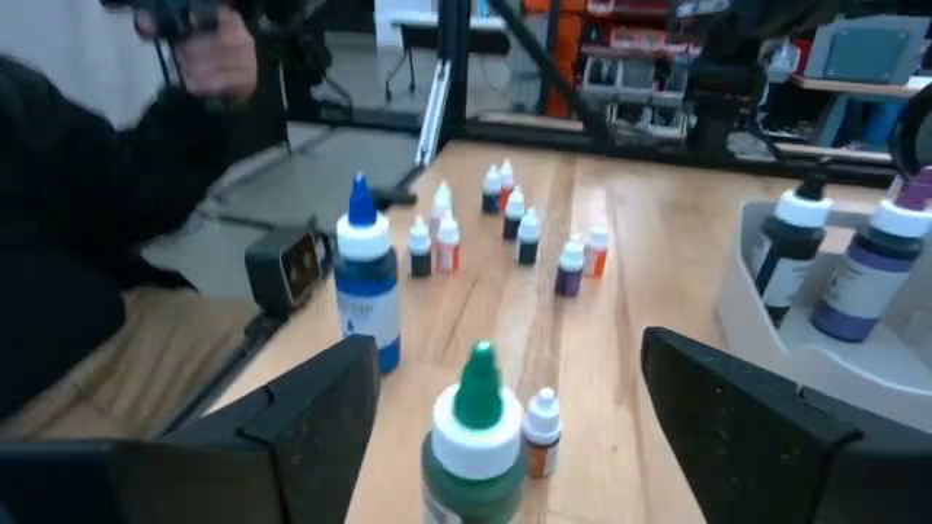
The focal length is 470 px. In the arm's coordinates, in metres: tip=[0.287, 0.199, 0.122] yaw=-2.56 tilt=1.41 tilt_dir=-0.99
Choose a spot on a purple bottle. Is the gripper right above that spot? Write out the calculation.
Purple bottle: at (889, 242)
Where the gripper would land: (504, 483)
Error right in the image: about 0.248 m
Error up in the image: about 0.171 m
Image right, in the arm's axes = (cos(yaw), sin(yaw)) = (cos(-2.56), sin(-2.56)) = (-0.836, -0.549)
Image up, in the arm's axes = (-sin(yaw), cos(yaw)) = (0.549, -0.836)
Move = error right * image right + error up * image up = 0.248 * (-0.836, -0.549) + 0.171 * (0.549, -0.836) = (-0.113, -0.279) m
Goal = tip + move = (0.287, 0.199) + (-0.113, -0.279) = (0.174, -0.080) m
Distance to move = sqrt((-0.113)^2 + (-0.279)^2) = 0.301 m
Lined up (within 0.02 m)? 0.301 >= 0.02, so no
